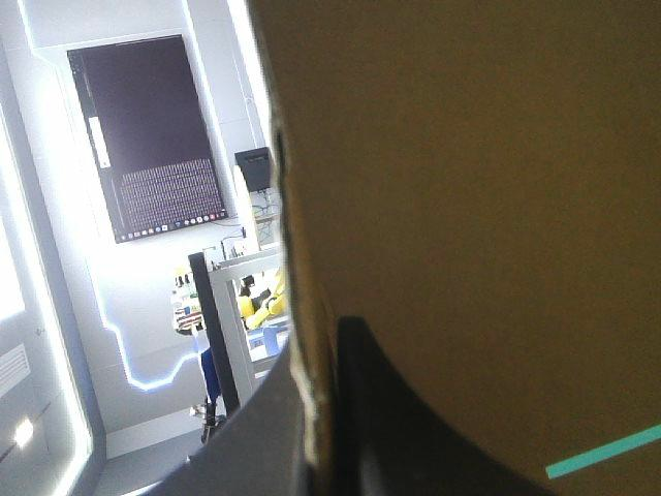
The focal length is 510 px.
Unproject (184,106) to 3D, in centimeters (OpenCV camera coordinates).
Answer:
(-143.9, -117.3, 519.9)

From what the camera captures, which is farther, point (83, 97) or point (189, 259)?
point (83, 97)

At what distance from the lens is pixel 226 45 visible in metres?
5.203

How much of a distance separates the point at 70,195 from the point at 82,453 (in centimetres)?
237.1

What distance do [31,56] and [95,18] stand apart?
0.702m

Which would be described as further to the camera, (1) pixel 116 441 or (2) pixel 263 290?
(1) pixel 116 441

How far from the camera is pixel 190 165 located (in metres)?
5.213

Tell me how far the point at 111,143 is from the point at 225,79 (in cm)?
129.6

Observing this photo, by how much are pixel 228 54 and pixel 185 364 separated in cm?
318.0

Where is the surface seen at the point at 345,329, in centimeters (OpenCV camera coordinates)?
(0.4, 2.3, 10.9)

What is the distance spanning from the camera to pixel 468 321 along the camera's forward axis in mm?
149

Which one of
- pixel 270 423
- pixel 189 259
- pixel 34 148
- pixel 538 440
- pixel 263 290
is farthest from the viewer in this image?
pixel 34 148

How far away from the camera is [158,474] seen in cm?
454.9

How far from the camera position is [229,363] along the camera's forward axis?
1.716m

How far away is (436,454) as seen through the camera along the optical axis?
6.7cm

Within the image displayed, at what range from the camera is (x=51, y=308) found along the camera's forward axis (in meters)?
4.689

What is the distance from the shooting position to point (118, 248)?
507.6 centimetres
